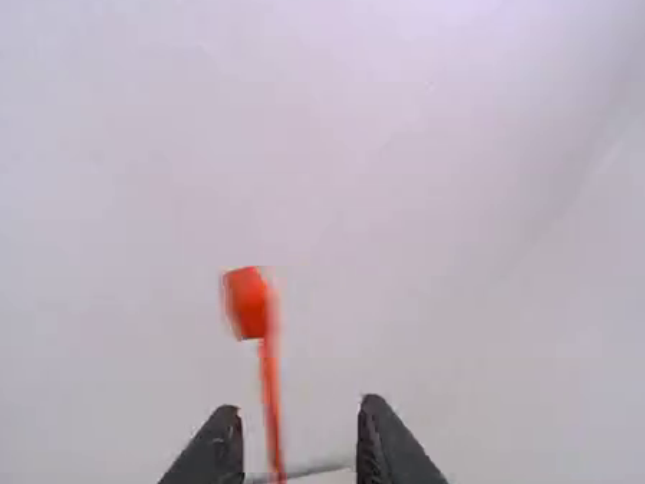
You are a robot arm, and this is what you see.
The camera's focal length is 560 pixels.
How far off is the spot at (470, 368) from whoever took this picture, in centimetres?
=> ~97.6 cm
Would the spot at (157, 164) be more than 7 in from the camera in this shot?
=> yes
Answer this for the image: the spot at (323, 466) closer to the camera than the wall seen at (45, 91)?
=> no
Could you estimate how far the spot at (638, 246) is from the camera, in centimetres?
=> ~84.9 cm
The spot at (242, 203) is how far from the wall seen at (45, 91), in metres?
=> ~0.204 m
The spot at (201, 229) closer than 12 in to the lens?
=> no
